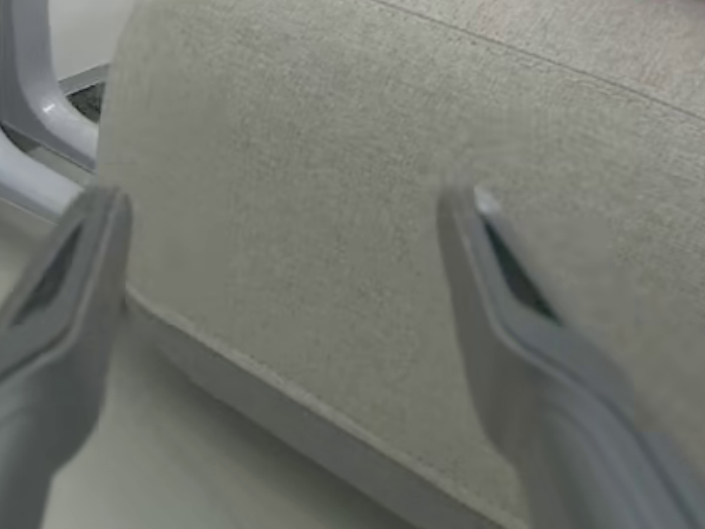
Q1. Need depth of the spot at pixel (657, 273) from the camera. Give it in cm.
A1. 32.0

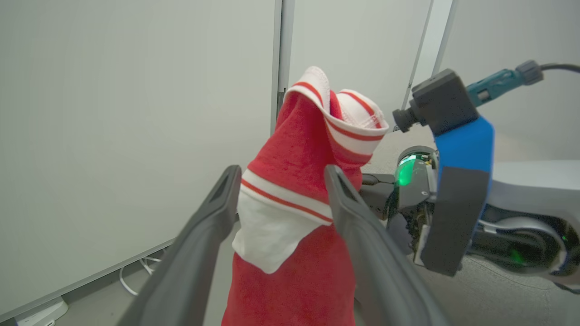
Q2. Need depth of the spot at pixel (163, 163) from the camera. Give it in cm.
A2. 57.2

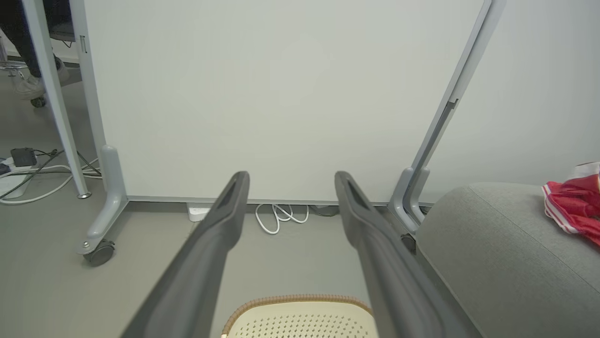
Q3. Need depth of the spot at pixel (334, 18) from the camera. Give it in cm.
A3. 54.6

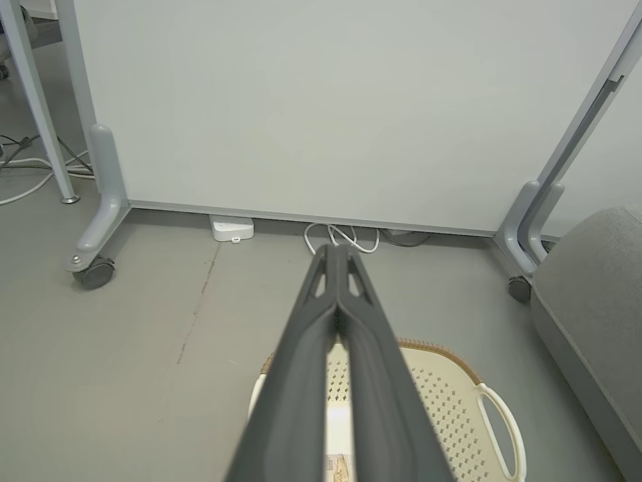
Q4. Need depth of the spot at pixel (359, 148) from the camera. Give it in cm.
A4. 67.4

